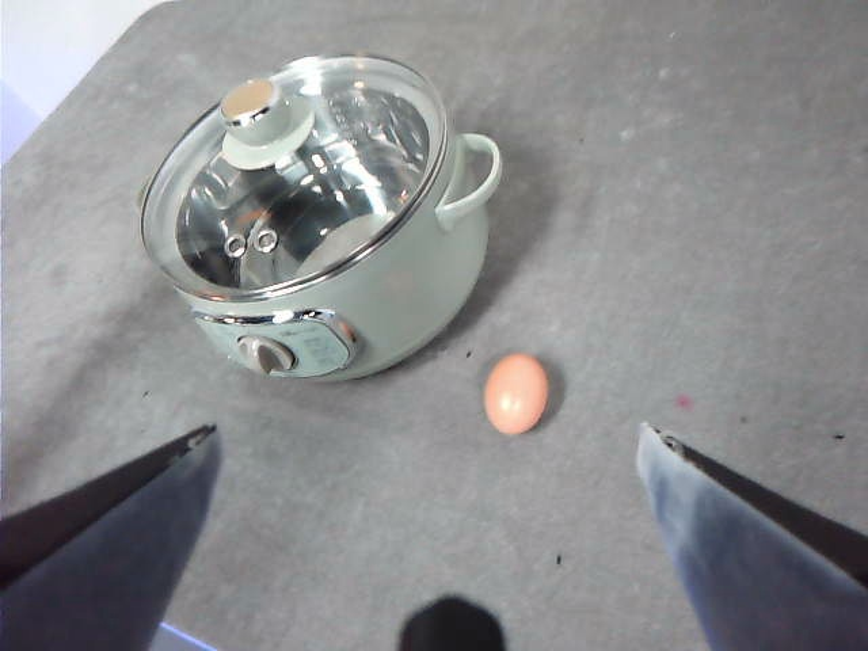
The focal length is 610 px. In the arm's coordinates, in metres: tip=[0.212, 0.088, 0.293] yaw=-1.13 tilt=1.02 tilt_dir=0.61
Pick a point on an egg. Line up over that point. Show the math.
Egg: at (514, 393)
Spot straight below the gripper: (569, 647)
Gap right in the picture ≈ -0.014 m
Gap up in the picture ≈ 0.144 m
Picture right, in the arm's axes = (cos(yaw), sin(yaw)) = (cos(-1.13), sin(-1.13)) = (0.427, -0.904)
Picture up, in the arm's axes = (-sin(yaw), cos(yaw)) = (0.904, 0.427)
Move = gap right × picture right + gap up × picture up = -0.014 × (0.427, -0.904) + 0.144 × (0.904, 0.427) = (0.124, 0.074) m
Target = tip + move = (0.212, 0.088) + (0.124, 0.074) = (0.336, 0.162) m
Distance to move = √(0.124² + 0.074²) = 0.144 m
Lined up before the move (within 0.02 m)? 0.144 ≥ 0.02, so no
